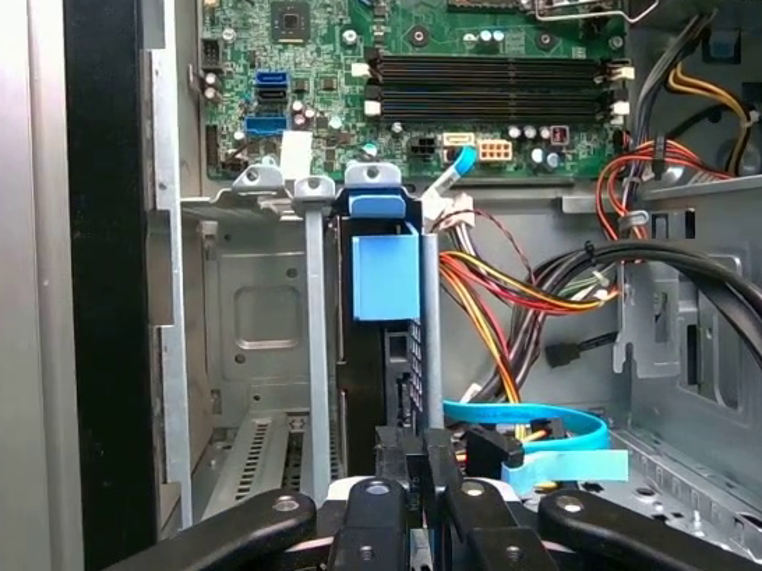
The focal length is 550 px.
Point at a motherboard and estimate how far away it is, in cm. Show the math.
Pixel: (370, 30)
Edges: (201, 42), (624, 42)
Apparent span = 624 - 201 = 423 px
Physical span ≈ 24.0 cm
Depth = focal length × physical span / apparent span = 550 × 24.0 / 423 = 31.2 cm
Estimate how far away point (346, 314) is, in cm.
17.1
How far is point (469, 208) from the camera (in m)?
0.32
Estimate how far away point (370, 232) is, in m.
0.17
